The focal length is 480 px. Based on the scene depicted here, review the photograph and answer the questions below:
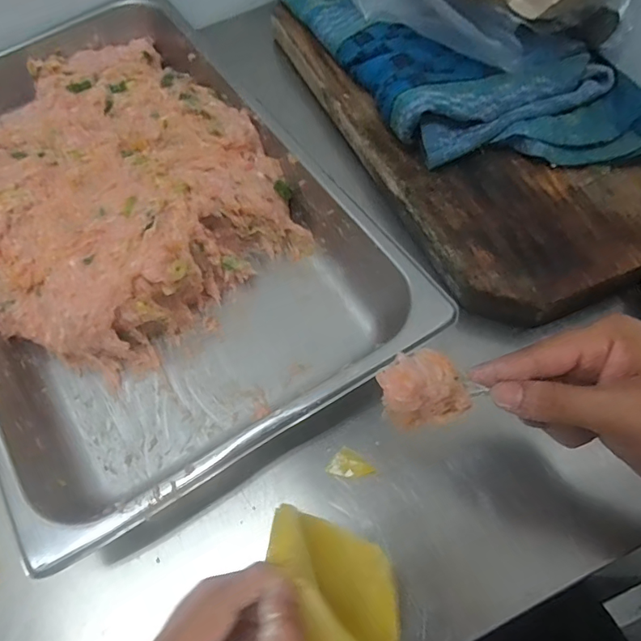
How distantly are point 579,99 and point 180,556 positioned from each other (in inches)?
19.52

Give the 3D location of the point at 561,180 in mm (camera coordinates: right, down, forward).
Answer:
(201, -116, 436)

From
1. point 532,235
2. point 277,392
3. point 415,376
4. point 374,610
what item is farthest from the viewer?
point 532,235

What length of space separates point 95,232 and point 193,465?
0.210 meters

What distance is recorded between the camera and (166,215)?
383mm

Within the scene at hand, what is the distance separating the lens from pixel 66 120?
43.4cm

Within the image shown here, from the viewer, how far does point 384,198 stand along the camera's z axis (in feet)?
1.548

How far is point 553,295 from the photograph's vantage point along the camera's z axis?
37.9cm

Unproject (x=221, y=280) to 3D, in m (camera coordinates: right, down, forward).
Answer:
(-0.088, -0.034, 0.419)

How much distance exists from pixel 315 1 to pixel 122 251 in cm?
36.0

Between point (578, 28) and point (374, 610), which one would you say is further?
point (578, 28)

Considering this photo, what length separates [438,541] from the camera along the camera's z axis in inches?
12.72

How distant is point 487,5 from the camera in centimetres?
46.4

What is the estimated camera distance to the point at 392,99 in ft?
1.435

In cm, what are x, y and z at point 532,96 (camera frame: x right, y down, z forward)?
(17.8, -18.7, 44.5)

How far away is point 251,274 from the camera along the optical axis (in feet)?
1.379

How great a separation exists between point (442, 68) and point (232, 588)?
0.452m

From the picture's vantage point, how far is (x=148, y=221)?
1.244 feet

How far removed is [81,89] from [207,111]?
0.136m

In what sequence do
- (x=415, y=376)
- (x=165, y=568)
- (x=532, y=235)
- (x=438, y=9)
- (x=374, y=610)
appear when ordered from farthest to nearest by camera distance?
(x=438, y=9) > (x=532, y=235) > (x=165, y=568) > (x=374, y=610) > (x=415, y=376)

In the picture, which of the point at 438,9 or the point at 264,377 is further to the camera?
the point at 438,9

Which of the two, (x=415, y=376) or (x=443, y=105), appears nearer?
(x=415, y=376)

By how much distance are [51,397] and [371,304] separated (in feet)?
0.880
